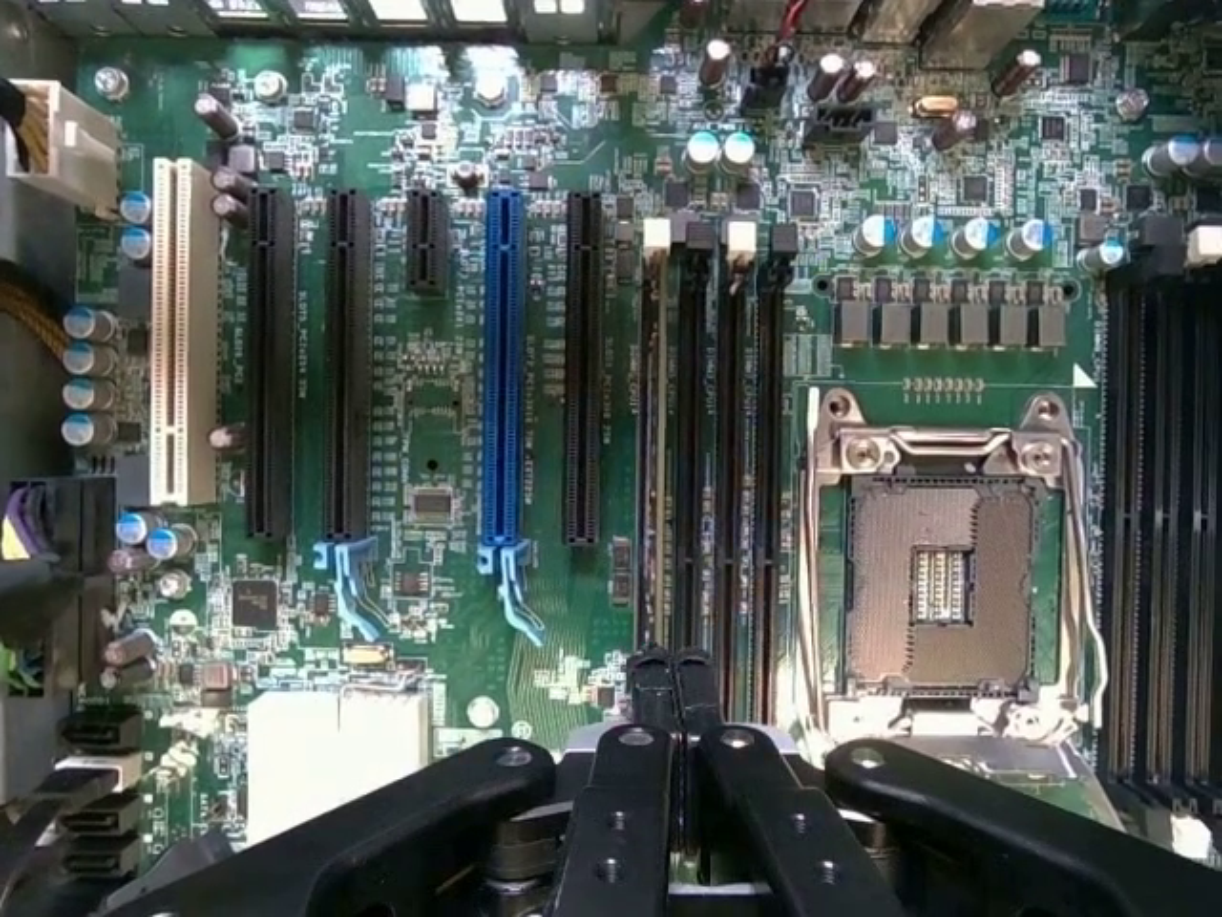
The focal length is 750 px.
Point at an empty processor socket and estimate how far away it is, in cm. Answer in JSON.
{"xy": [942, 575], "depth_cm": 19.8}
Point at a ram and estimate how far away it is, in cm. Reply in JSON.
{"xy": [659, 440], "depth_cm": 19.6}
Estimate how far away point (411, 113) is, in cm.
19.8
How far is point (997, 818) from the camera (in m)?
0.087
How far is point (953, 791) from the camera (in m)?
0.094
